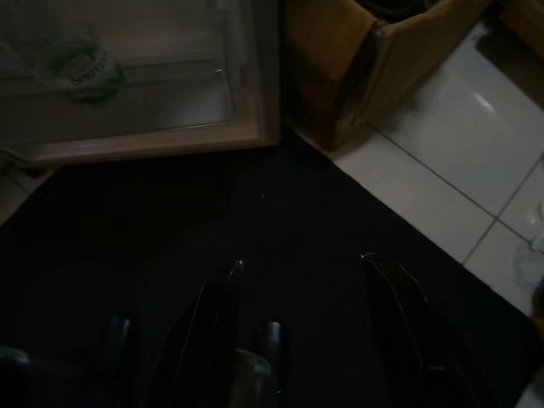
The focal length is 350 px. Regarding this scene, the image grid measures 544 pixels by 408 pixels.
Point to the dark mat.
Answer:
(212,221)

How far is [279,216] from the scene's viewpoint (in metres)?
0.681

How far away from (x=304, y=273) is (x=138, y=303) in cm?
32.2

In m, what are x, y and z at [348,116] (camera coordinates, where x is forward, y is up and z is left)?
(0.566, 0.142, -0.130)

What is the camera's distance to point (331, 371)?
2.007 ft

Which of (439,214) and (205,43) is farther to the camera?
(439,214)

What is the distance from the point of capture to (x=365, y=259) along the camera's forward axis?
118mm

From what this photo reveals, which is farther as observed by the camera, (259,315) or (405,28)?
(259,315)

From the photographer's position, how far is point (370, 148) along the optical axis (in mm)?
713

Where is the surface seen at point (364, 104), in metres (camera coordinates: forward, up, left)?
(0.526, 0.149, -0.145)

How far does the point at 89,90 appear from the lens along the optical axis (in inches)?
11.71

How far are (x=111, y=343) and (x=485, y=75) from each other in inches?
38.22

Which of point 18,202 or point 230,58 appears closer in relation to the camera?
point 230,58

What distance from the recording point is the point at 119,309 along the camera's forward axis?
648 millimetres

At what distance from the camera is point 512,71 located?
2.538 ft

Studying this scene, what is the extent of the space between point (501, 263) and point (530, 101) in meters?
0.378

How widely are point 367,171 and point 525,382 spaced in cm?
47.4

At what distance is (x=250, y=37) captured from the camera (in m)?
0.367
